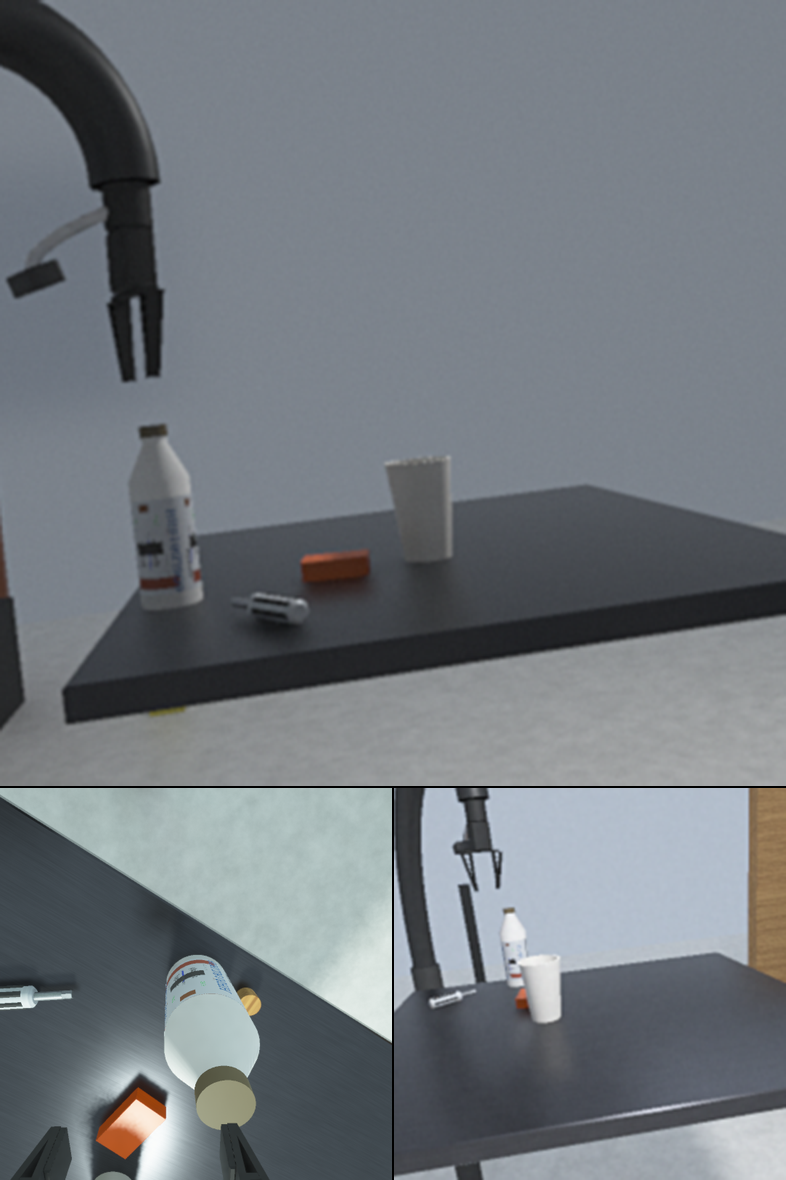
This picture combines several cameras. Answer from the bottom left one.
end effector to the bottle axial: 0.080 meters.
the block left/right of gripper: Left.
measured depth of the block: 0.378 meters.
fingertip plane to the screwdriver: 0.215 meters.
